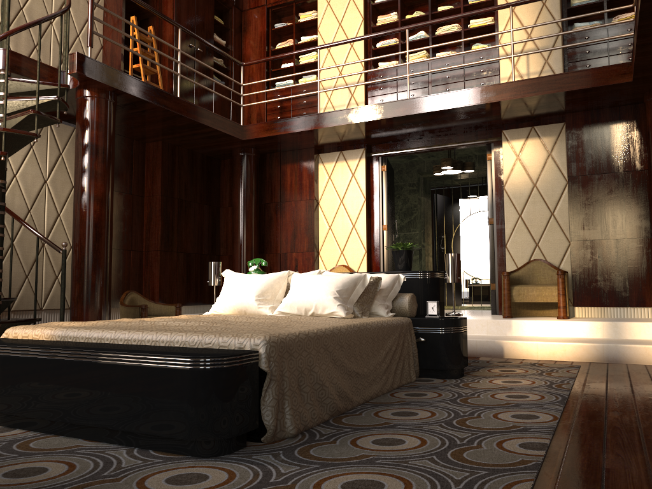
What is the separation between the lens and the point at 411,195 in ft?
25.5

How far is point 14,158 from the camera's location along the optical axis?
16.2ft

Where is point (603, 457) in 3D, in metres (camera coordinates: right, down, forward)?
(0.88, 0.68, 1.80)

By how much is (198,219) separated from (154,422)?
5.07m

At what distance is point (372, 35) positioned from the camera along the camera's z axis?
223 inches

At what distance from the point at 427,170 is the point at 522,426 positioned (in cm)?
581

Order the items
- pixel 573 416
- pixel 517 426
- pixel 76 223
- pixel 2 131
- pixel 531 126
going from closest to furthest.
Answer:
pixel 517 426
pixel 573 416
pixel 2 131
pixel 76 223
pixel 531 126

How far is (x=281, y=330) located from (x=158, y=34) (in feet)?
16.9

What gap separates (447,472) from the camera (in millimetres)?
1634

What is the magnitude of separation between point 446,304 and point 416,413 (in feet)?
18.1

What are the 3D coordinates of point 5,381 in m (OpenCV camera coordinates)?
(-1.25, 0.54, 2.20)

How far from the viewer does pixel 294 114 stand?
6.91 meters

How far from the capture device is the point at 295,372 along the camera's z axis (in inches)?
83.3

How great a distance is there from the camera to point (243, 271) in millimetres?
6463

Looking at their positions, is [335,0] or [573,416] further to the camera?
[335,0]

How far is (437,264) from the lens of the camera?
787 cm

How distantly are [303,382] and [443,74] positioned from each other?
15.7 feet

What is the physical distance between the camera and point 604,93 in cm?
484

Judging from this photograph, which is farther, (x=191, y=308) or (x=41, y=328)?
(x=191, y=308)

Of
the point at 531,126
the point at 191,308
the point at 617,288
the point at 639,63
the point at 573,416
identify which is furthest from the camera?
the point at 191,308

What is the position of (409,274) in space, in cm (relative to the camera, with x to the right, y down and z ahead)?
(55, 20, 373)

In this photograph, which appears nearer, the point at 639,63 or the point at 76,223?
the point at 639,63

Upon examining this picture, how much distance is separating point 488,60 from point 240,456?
4.42 m
